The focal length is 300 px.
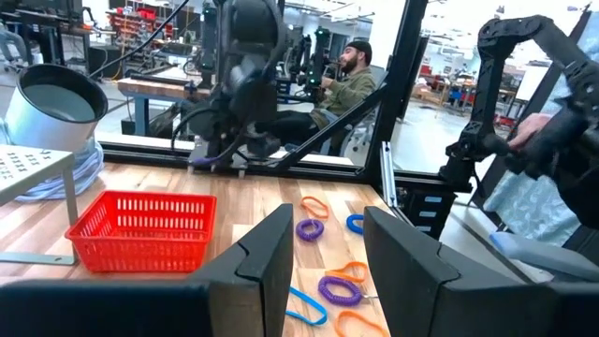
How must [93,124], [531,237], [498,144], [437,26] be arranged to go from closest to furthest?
[93,124] → [498,144] → [531,237] → [437,26]

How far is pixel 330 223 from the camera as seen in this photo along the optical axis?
544mm

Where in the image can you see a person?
[351, 76]

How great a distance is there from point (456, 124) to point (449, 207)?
4.30m

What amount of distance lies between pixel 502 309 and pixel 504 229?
9.746 feet

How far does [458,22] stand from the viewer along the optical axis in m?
3.96

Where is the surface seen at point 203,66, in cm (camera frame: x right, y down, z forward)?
(-56.8, -60.5, 175.4)

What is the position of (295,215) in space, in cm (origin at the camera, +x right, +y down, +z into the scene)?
(-1.1, 8.1, 55.0)

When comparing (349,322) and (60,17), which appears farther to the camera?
(60,17)

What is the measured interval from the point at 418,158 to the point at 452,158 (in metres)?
2.27

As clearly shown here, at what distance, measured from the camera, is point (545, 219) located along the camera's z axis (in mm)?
2094

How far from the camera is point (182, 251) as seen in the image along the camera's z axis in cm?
35.5

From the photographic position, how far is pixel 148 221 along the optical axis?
437 mm

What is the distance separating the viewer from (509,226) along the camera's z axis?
2.42 metres

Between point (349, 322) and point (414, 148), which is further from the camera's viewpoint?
point (414, 148)

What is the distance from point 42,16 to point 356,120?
4097 millimetres

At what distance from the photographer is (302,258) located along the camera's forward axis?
0.44 meters

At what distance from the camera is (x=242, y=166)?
26.49 inches
